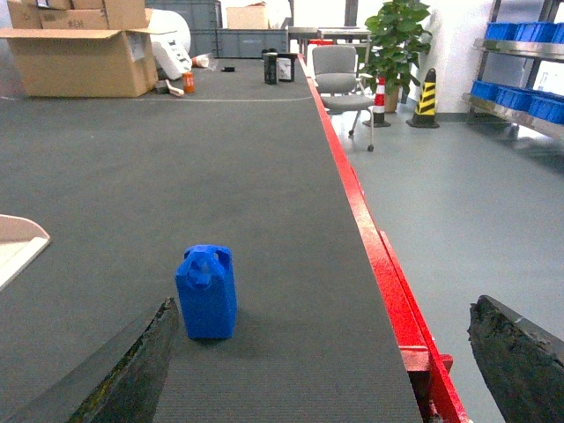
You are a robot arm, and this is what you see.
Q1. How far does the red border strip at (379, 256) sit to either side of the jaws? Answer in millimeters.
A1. My estimate is 111 millimeters right.

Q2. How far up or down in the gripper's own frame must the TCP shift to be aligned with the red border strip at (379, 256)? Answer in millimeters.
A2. The gripper should go 219 millimeters down.

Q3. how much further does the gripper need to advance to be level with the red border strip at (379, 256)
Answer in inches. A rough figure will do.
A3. Roughly 13 inches ahead of the tips.

